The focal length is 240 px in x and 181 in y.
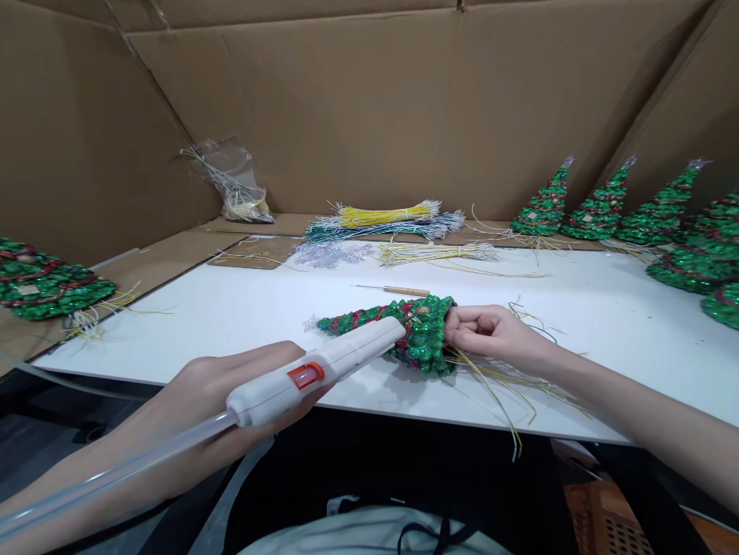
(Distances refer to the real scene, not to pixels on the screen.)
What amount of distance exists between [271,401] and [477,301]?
0.302 metres

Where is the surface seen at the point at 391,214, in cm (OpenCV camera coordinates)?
(5.4, -19.4, 56.1)

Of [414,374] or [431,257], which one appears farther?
[431,257]

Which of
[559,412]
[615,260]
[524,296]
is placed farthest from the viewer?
[615,260]

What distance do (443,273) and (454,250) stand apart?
0.088m

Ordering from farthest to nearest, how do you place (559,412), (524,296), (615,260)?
(615,260)
(524,296)
(559,412)

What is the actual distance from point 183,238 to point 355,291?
0.492 metres

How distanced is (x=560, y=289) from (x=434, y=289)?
199mm

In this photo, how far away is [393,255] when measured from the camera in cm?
46.1

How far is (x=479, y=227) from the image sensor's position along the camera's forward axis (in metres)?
0.542

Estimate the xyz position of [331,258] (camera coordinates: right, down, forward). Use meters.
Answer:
(-0.071, -0.050, 0.480)

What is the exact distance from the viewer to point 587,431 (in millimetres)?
186

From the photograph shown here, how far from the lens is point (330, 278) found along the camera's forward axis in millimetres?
422

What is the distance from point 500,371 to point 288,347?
21.1 centimetres

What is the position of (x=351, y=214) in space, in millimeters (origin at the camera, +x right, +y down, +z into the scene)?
(-41, -193, 569)

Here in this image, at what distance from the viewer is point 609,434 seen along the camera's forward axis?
0.597ft

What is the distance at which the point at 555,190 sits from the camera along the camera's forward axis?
0.452 meters

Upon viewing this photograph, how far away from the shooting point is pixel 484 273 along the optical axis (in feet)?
1.313

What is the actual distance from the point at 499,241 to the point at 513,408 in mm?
413

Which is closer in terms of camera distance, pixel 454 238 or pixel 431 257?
pixel 431 257

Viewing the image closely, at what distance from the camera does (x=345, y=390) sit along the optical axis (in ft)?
0.799

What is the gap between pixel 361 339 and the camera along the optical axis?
14.0 centimetres

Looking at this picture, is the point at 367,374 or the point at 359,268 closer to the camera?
the point at 367,374
